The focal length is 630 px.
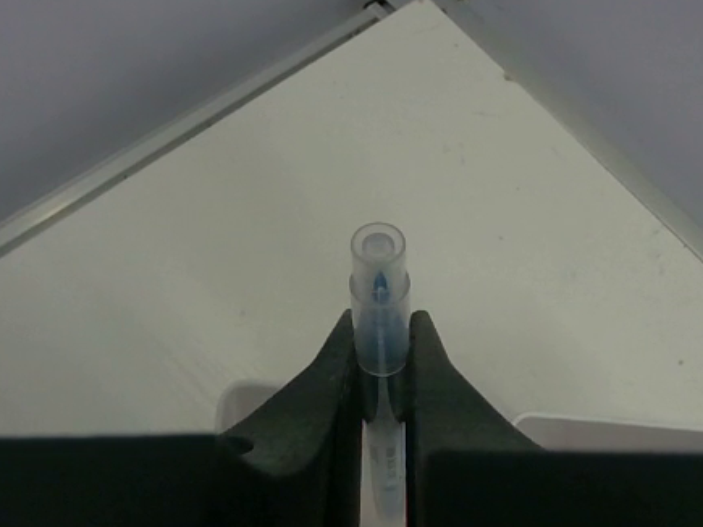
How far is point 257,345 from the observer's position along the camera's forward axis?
35.3 cm

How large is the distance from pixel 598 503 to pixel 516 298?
36.7 centimetres

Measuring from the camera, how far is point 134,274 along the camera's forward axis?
0.359 metres

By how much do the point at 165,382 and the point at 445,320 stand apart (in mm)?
159

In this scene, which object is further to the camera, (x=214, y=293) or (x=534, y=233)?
(x=534, y=233)

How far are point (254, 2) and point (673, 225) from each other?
33.0 centimetres

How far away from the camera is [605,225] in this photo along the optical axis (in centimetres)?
41.8

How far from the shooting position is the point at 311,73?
429 mm

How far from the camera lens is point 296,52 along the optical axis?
17.89 inches

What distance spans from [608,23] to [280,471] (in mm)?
432

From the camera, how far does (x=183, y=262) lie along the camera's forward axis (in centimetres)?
36.6

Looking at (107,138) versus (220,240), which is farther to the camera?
(107,138)

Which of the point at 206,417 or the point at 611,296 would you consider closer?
the point at 206,417

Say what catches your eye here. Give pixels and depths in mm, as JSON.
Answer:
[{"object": "tray", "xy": [619, 430], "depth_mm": 222}]

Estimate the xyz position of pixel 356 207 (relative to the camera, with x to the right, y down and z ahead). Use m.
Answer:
(0.004, -0.035, 0.395)

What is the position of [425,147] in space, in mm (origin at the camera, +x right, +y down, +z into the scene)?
(50, -78, 420)

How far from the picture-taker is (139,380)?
13.30 inches

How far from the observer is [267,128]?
0.407 meters
